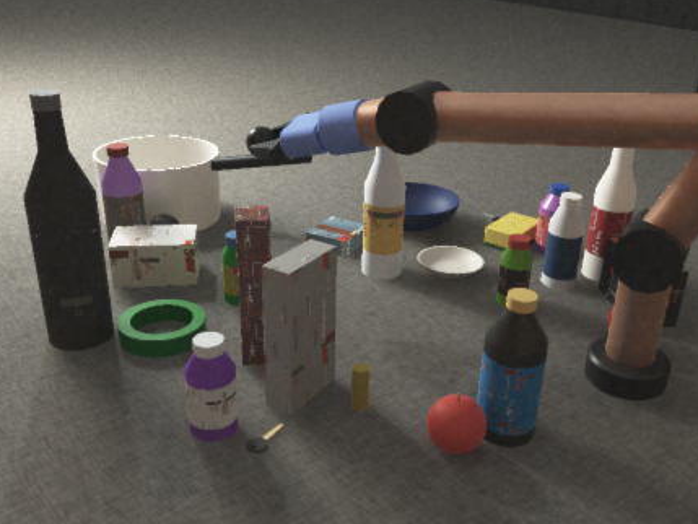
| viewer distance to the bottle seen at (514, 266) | 1.02 meters |
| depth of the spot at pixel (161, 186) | 1.20 meters |
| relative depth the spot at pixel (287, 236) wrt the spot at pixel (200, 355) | 0.52 meters |
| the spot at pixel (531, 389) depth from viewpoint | 0.74 meters |
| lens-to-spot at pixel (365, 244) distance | 1.11 meters |
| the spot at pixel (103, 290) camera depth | 0.92 meters |
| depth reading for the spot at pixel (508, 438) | 0.76 meters |
